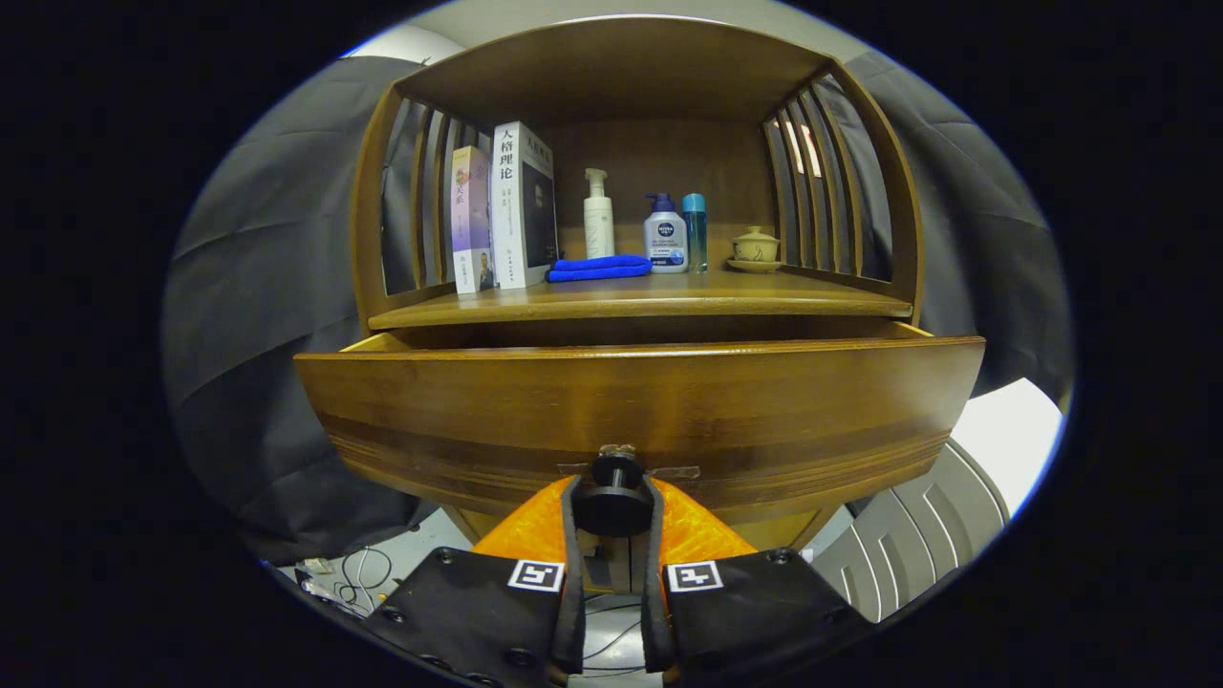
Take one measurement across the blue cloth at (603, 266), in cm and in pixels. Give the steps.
Physical size ≈ 13.4 cm
Edge pixels: (549, 271), (651, 263)
Size in pixels = √((651 - 549)² + (271 - 263)²) = 102 px
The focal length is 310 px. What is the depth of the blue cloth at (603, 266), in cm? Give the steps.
Depth = focal length × physical size / size in pixels = 310 × 13.4 / 102 = 40.7 cm
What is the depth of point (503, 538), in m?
0.082
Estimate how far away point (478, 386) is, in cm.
14.1
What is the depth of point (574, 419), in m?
0.144
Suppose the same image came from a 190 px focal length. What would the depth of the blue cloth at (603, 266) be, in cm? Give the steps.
Depth = focal length × physical size / size in pixels = 190 × 13.4 / 102 = 25.0 cm
